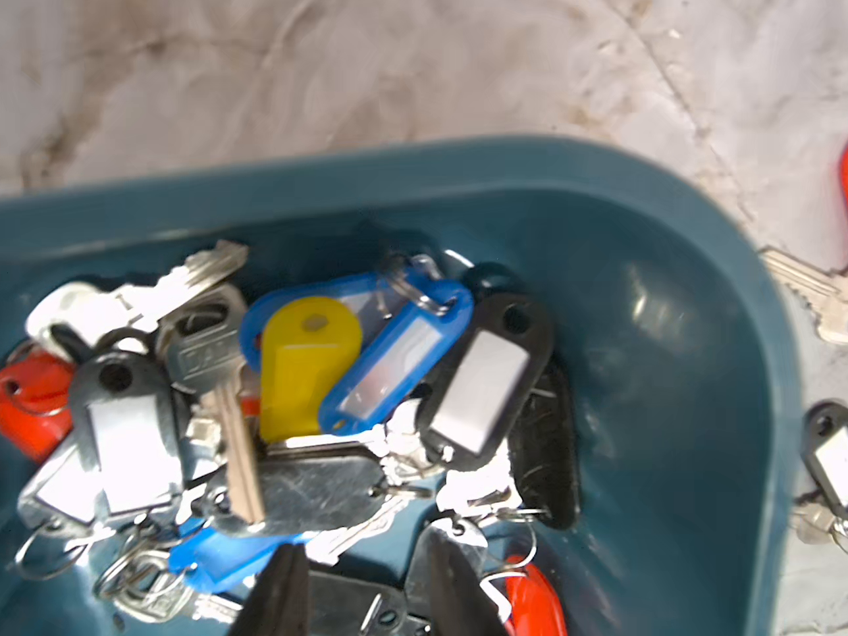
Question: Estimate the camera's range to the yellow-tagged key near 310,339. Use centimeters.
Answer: About 10 centimeters.

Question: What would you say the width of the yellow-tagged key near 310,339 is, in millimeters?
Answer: About 20 millimeters.

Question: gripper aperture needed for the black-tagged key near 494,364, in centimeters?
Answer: About 2 centimeters.

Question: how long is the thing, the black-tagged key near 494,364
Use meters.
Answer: About 0.05 meters.

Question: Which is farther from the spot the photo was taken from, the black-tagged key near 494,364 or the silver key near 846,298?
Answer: The silver key.

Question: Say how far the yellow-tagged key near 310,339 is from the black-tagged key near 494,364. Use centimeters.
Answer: About 5 centimeters.

